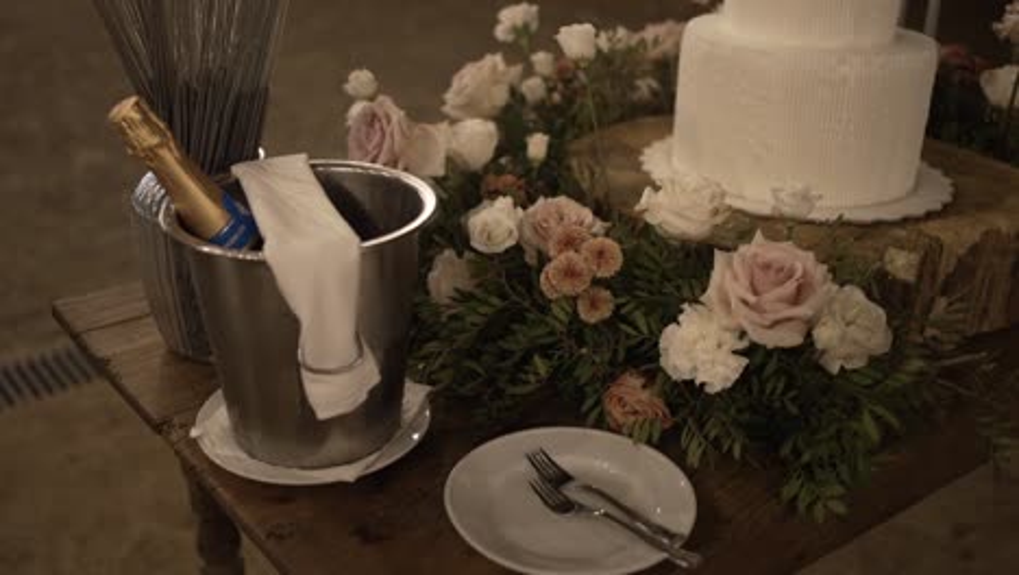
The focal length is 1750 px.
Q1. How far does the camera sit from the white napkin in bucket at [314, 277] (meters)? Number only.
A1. 1.223

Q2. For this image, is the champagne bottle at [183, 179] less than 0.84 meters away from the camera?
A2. no

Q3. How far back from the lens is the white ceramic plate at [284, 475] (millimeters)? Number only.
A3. 1341

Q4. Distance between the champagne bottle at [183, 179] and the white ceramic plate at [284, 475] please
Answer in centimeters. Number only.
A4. 23.9

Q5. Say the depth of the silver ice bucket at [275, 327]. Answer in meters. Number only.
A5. 1.269

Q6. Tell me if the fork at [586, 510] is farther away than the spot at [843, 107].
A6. no

